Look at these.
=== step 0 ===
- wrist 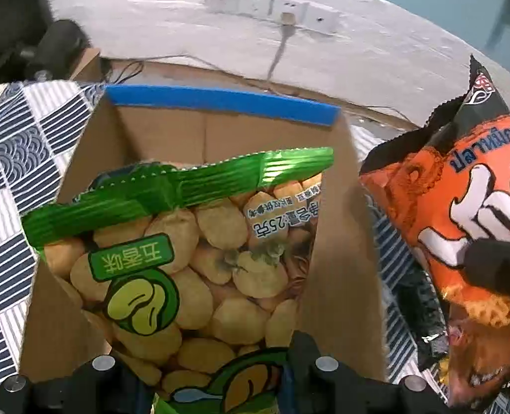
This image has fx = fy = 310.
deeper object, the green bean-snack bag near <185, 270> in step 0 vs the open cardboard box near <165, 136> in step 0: The open cardboard box.
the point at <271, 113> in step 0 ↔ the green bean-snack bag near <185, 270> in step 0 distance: 0.234 m.
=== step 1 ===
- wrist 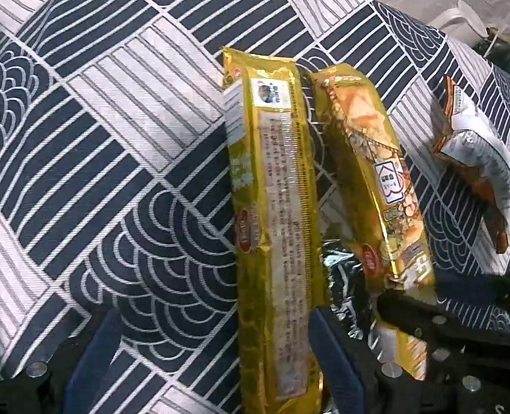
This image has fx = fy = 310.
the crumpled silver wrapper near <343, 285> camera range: 0.147 m.
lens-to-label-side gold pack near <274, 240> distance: 0.132 m.
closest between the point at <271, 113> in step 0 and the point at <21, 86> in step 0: The point at <271, 113> in step 0.
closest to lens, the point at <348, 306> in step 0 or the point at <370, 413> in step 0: The point at <370, 413> in step 0.
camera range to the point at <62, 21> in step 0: 0.668 m.
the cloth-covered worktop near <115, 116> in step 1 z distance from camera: 0.137 m.
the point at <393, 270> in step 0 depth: 0.314 m.
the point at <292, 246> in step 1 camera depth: 0.134 m.
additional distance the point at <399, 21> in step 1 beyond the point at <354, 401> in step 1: 0.143 m.
